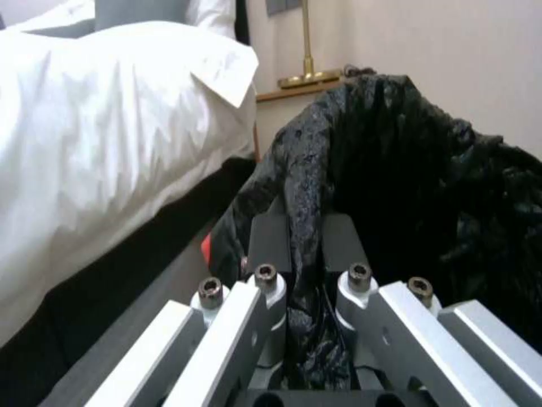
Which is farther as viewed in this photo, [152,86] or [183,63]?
[183,63]

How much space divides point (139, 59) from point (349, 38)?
84.7 centimetres

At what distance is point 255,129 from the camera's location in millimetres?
947

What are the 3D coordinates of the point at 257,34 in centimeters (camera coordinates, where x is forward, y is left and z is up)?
(118.9, 6.4, 55.8)

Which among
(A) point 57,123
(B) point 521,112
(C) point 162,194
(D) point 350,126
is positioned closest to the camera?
(D) point 350,126

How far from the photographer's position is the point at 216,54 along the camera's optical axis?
0.684m

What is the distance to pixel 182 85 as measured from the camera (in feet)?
2.067

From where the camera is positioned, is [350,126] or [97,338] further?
[97,338]

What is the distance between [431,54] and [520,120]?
0.371 m

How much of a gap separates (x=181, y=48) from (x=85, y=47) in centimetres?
26.9

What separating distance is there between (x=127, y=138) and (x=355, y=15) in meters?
0.967

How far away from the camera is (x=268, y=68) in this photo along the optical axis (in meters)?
1.211

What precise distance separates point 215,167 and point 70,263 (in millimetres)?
421

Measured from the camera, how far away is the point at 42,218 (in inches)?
12.28

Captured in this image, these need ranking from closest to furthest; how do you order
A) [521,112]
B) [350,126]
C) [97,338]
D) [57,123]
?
[350,126]
[57,123]
[97,338]
[521,112]

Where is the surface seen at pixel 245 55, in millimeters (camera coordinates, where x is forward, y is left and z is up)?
(685, 65, 282)

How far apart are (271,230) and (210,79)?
61.7cm

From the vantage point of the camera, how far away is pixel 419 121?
0.588ft

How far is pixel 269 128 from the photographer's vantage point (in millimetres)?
937

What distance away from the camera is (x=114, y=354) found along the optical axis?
1.524 feet

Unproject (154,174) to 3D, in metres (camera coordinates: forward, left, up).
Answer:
(0.502, 0.213, 0.044)

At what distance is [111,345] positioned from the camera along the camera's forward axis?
18.19 inches

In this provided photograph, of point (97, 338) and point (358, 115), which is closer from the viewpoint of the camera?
point (358, 115)
